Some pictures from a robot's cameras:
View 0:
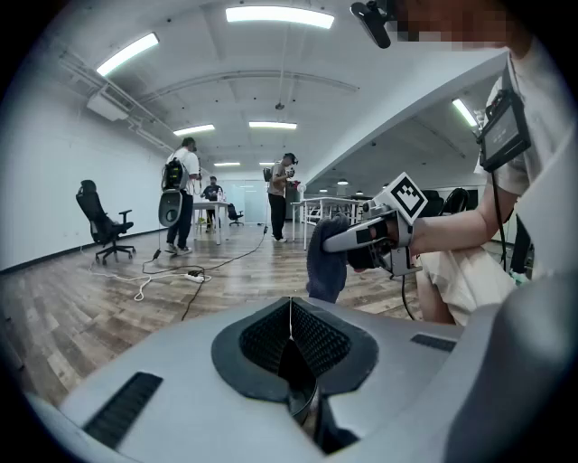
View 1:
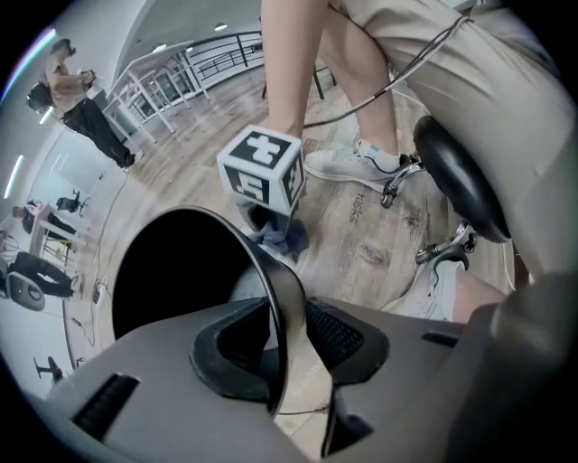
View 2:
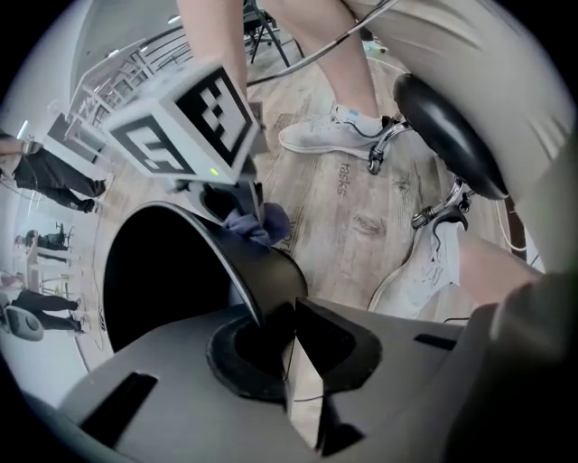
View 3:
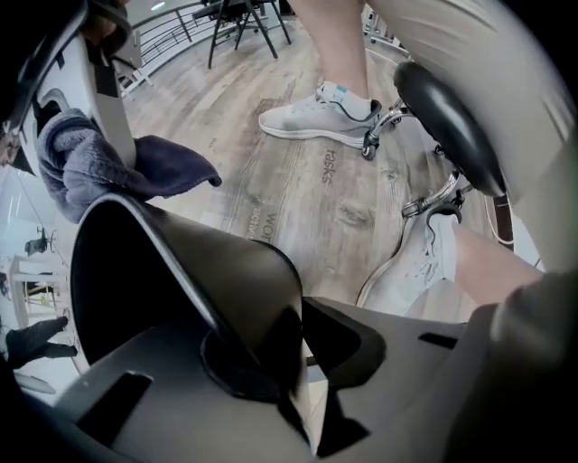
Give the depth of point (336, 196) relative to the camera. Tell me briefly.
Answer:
Depth: 1.0 ft.
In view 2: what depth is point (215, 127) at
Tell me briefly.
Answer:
I'd say 0.2 ft.
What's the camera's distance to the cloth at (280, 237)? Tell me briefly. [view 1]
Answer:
Depth: 0.8 ft.
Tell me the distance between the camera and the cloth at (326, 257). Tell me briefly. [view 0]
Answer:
About 0.6 ft from the camera.
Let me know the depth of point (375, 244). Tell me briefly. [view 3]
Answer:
0.9 ft or so.
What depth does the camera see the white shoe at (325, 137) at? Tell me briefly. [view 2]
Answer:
Close to 1.0 ft.
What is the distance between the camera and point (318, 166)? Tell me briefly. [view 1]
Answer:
It's roughly 1.3 ft from the lens.
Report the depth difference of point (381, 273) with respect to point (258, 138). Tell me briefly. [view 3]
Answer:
-0.3 ft, approximately.
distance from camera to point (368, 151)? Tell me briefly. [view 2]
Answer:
I'd estimate 1.0 ft.
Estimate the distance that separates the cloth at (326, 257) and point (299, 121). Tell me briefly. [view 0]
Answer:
The distance is about 13.4 ft.
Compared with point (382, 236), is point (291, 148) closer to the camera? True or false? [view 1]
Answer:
true
